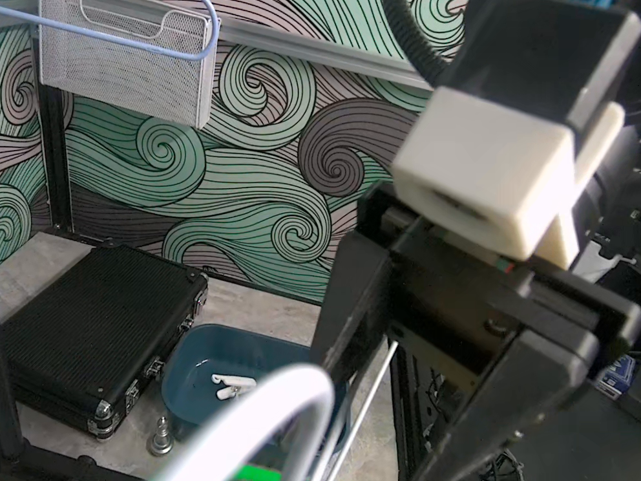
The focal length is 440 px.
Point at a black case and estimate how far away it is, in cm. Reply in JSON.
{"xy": [94, 336], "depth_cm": 60.0}
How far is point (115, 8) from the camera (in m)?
0.66
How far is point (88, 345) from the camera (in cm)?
58.8
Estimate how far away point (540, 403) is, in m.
0.14
